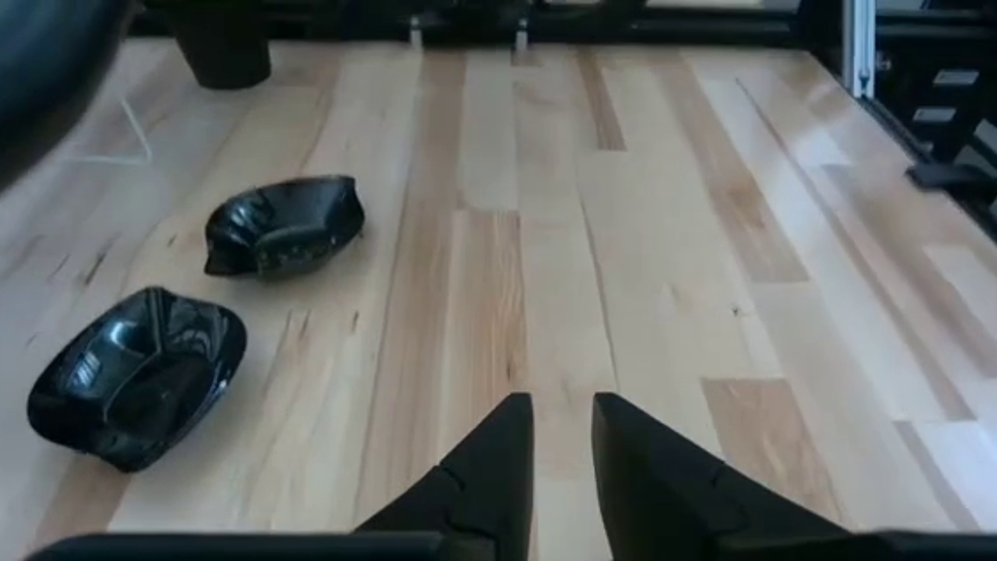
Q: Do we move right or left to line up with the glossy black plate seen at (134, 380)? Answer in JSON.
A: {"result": "left"}
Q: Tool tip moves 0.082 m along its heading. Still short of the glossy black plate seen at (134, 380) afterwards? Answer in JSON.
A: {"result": true}
